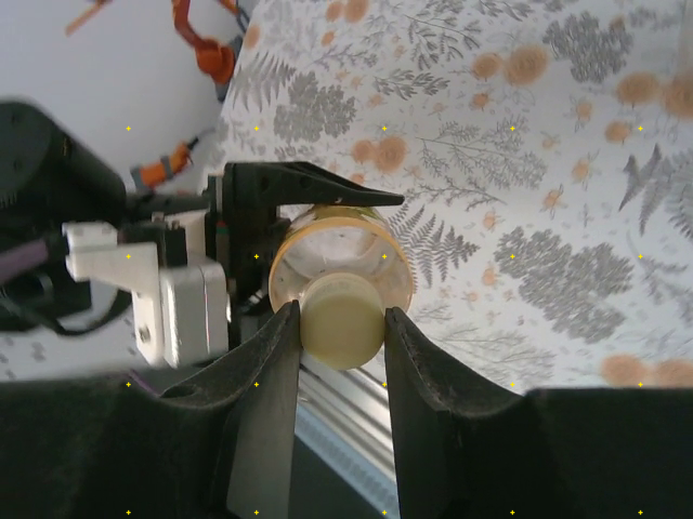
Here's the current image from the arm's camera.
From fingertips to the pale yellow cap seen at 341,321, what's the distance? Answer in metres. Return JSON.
{"estimate_m": 0.009}

